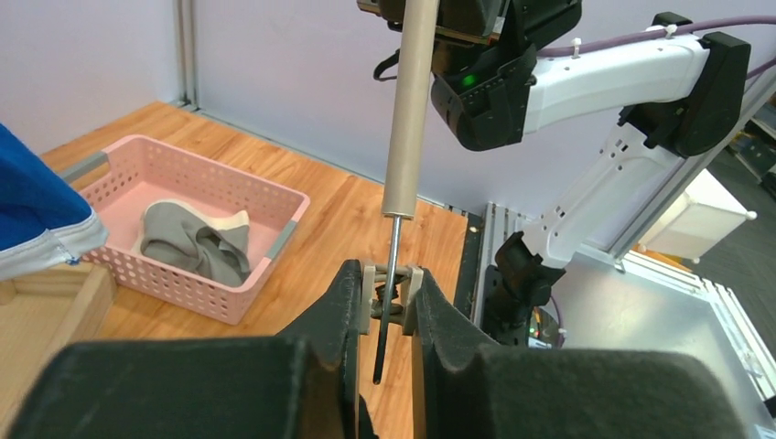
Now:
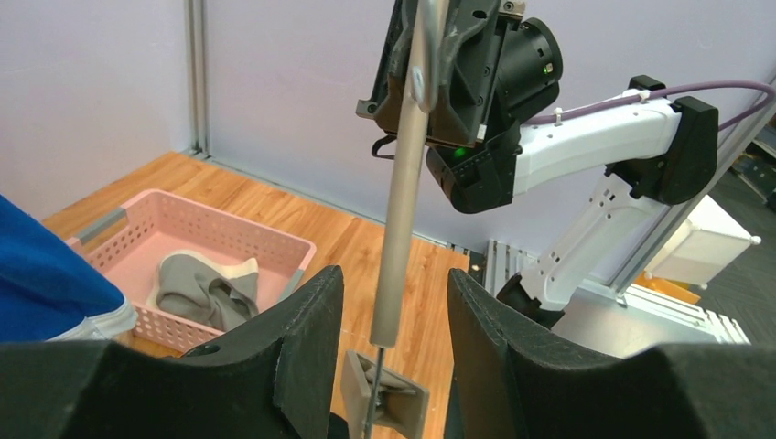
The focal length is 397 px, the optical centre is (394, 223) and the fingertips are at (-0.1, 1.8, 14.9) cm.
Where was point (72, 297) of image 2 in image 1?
[26, 201]
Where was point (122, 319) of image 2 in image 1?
[89, 234]
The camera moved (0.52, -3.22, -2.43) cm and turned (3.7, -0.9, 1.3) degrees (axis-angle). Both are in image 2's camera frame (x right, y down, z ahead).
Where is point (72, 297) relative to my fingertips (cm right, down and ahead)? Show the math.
Same point in image 1: (26, 201)
Lens distortion: small
Without the rotation = (26, 201) rotated by (-3.7, 0.9, -1.3) degrees = (38, 235)
Parallax in y = 235 - 297 = -62 px
Pixels from centre = 235 - 223 = 12 px
Depth = (focal length * move down - pixels from centre * move ahead) / parallax = (397 * (-3.22) - 12 * (-2.43)) / (-62) = (-1278.34 - (-29.16)) / (-62) = -1249.18 / (-62) = 20.1 cm
Right of the camera: about -16.6 cm
Down from the camera: about 3.8 cm
From the fingertips = (right, down, depth) - fingertips = (-16.6, 3.8, 20.1) - (-0.1, 1.8, 14.9) = (-16.5, 2.0, 5.2) cm
Between the fingers? no
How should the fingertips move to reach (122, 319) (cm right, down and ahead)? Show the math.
Same point in image 1: (89, 234)
Lens distortion: small
Without the rotation = (89, 234) rotated by (-3.7, 0.9, -1.3) degrees = (98, 266)
Parallax in y = 266 - 319 = -53 px
Pixels from centre = 266 - 223 = 43 px
Depth = (focal length * move down - pixels from centre * move ahead) / parallax = (397 * (-3.22) - 43 * (-2.43)) / (-53) = (-1278.34 - (-104.49)) / (-53) = -1173.85 / (-53) = 22.1 cm
Right of the camera: about -15.5 cm
Down from the camera: about 5.5 cm
From the fingertips = (right, down, depth) - fingertips = (-15.5, 5.5, 22.1) - (-0.1, 1.8, 14.9) = (-15.4, 3.7, 7.2) cm
Between the fingers? no
